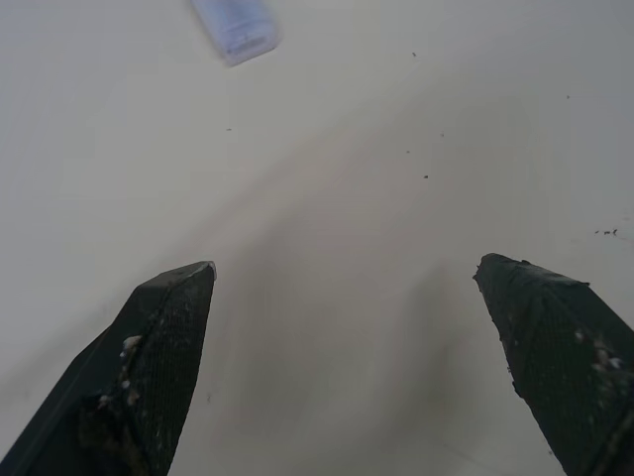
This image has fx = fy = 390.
> Which is more close to camera, pixel <187, 370> or pixel <291, 188>?
Pixel <187, 370>
> Which is more close to camera, pixel <422, 411> or pixel <268, 233>?
Pixel <422, 411>
> Which is more close to camera, pixel <325, 191> or pixel <544, 392>?
Pixel <544, 392>
> I'd like to know the distance between pixel <187, 370> and pixel <544, 392>. In cm, please.
7.0 cm
> In the actual world, pixel <325, 191> is how far from pixel <291, 188>? In cm, please.
1.2 cm
> Could you estimate how far pixel <181, 383> is from the camera? In cm, please.
7.6 cm
